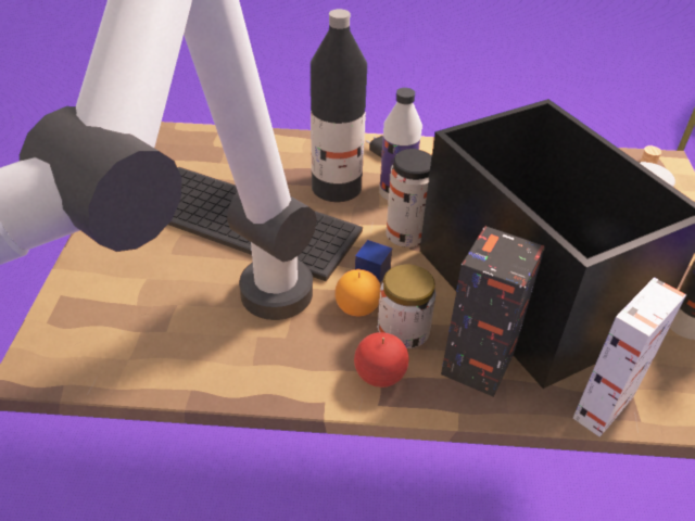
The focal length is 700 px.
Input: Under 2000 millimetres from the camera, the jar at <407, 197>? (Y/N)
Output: Y
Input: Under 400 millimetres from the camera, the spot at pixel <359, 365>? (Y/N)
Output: N
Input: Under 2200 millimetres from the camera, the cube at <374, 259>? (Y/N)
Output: Y
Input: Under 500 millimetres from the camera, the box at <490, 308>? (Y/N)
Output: N
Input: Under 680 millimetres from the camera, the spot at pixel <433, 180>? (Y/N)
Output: N
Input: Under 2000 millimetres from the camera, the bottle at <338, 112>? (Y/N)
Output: Y
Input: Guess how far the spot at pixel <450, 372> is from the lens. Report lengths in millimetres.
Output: 908 millimetres
